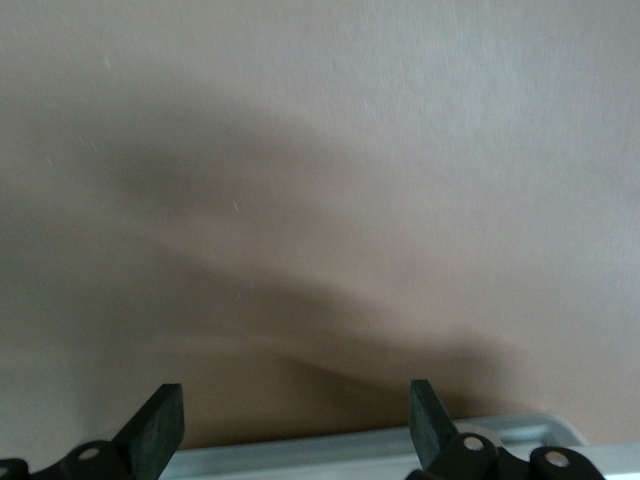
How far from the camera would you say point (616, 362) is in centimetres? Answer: Roughly 20.7 centimetres
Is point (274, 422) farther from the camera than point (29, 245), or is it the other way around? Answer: Point (274, 422)
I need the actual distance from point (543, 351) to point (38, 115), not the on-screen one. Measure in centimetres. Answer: Roughly 27.0 centimetres
